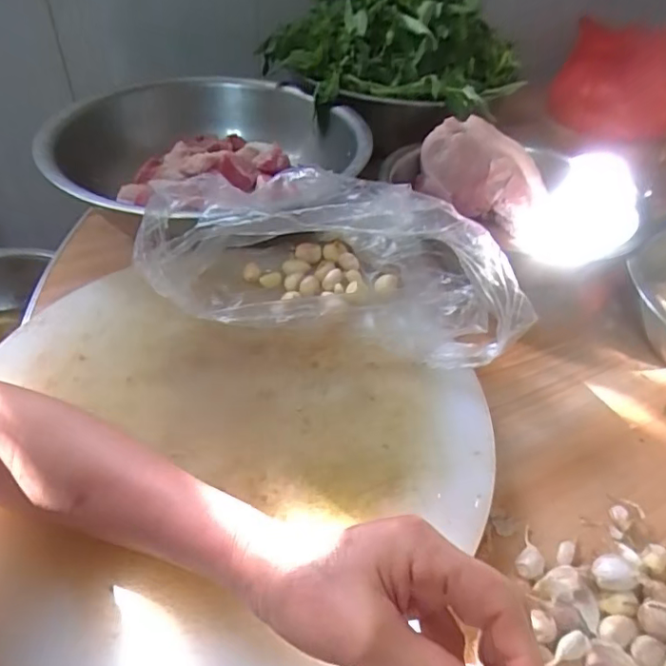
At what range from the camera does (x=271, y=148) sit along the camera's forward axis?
2.010 feet

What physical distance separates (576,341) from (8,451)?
487 mm

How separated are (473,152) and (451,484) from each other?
1.392 ft

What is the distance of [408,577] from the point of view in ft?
0.75

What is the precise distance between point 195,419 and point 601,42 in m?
0.82

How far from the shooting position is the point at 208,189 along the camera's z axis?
46.2 cm

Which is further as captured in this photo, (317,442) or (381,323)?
(381,323)

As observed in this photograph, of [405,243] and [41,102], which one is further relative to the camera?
[41,102]

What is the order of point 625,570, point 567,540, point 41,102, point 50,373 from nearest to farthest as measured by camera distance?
point 625,570 → point 567,540 → point 50,373 → point 41,102

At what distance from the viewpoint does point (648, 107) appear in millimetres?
865

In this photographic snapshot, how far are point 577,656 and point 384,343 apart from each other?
0.847 ft

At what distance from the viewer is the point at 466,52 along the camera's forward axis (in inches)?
26.98

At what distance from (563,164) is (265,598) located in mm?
681

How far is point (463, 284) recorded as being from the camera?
474 millimetres

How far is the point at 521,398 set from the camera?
48.7 cm

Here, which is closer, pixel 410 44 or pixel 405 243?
pixel 405 243

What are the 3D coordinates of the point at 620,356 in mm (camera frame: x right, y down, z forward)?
(282, 23, 522)

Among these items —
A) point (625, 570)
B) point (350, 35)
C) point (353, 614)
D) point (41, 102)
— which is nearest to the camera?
point (353, 614)

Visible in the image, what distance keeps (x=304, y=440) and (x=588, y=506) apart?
0.22 metres

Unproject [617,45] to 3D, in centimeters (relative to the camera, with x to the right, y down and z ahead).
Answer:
(42.7, -43.3, 80.3)

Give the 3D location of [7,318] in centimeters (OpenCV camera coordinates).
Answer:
(-49.9, -2.3, 81.9)

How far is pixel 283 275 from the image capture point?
0.53 metres

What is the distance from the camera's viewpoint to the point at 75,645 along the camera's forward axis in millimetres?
307
